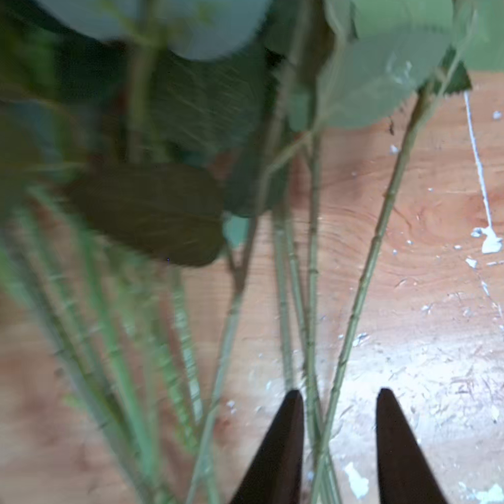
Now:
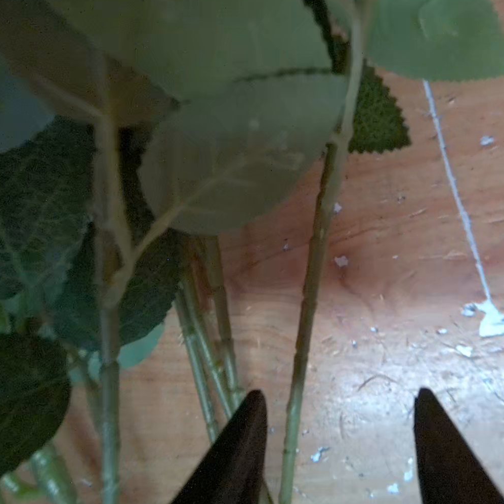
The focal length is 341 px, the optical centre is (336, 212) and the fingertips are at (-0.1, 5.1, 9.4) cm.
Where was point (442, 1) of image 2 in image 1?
[484, 19]
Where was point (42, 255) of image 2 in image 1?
[226, 131]
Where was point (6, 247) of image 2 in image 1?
[204, 121]
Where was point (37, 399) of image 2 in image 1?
[212, 224]
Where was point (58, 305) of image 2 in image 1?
[231, 167]
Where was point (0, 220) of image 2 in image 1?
[205, 102]
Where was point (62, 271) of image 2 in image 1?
[238, 144]
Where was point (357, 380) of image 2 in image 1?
[393, 281]
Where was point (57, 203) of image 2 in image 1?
[241, 97]
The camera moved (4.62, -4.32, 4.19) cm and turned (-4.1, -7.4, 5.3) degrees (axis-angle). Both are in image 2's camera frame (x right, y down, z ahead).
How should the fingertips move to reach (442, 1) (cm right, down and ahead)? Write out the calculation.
Same point in image 1: (484, 19)
Lens distortion: small
With the camera's turn undone = (484, 19) rotated by (4.1, 7.4, -5.3) degrees = (526, -46)
Parallax in x = 526 − 442 = 84 px
Pixels from centre = 526 − 336 = 190 px
Depth = (focal length × move right − pixels from centre × move ahead) ÷ parallax = (341 × 4.62 − 190 × 4.19) ÷ 84 = (1575.42 − 796.1) ÷ 84 = 779.32 ÷ 84 = 9.3 cm
Right of the camera ≈ 2.9 cm
Down from the camera ≈ -5.4 cm
From the fingertips = (right, down, depth) − fingertips = (2.9, -5.4, 9.3) − (-0.1, 5.1, 9.4) = (3.0, -10.5, -0.1) cm
Would closing now pinch that exact spot? no
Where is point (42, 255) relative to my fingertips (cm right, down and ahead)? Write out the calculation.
Same point in image 1: (226, 131)
Lens distortion: small
With the camera's turn undone = (226, 131) rotated by (4.1, 7.4, -5.3) degrees = (263, 116)
Parallax in x = 263 − 42 = 221 px
Pixels from centre = 263 − 336 = -73 px
Depth = (focal length × move right − pixels from centre × move ahead) ÷ parallax = (341 × 4.62 − (-73) × 4.19) ÷ 221 = (1575.42 − (-305.87)) ÷ 221 = 1881.29 ÷ 221 = 8.5 cm
Right of the camera = (x − centre x) × depth ÷ focal length = (42 − 336) × 8.5 ÷ 341 = -7.3 cm
Down from the camera = (y − centre y) × depth ÷ focal length = (255 − 212) × 8.5 ÷ 341 = 1.1 cm
From the fingertips = (right, down, depth) − fingertips = (-7.3, 1.1, 8.5) − (-0.1, 5.1, 9.4) = (-7.2, -4.0, -0.9) cm
Would closing now pinch that exact spot? no
